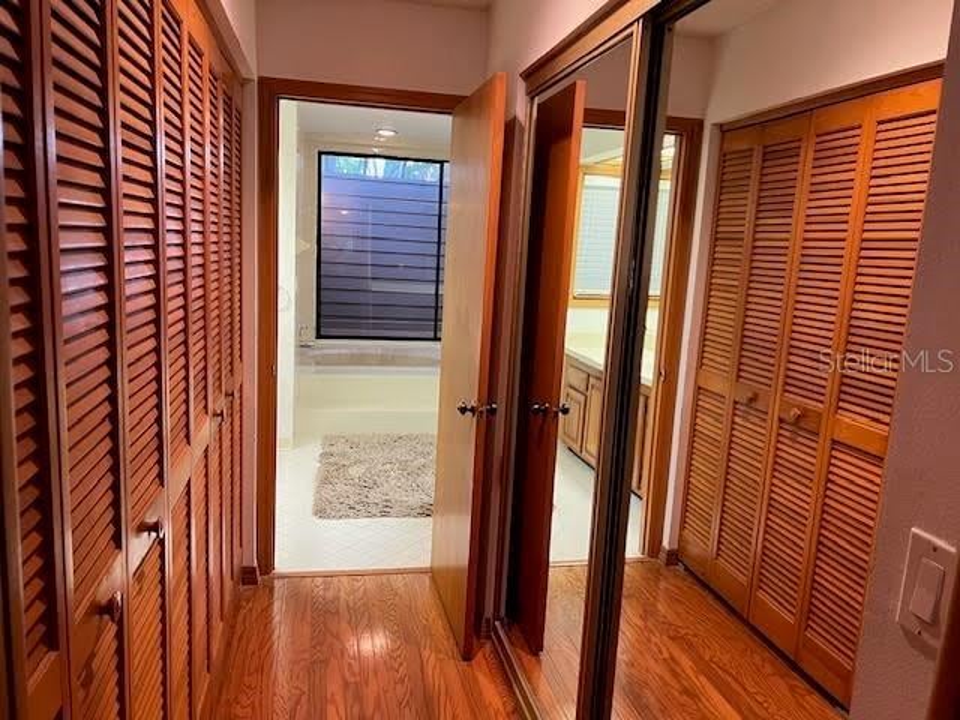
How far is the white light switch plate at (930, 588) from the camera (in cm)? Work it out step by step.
Edges: (935, 535), (918, 640)
Actual size ≈ 11.0 cm
Size in pixels = √((935 − 918)² + (640 − 535)²) = 106 px
Focal length ≈ 680 px
Depth = focal length × actual size / size in pixels = 680 × 11.0 / 106 = 70.6 cm
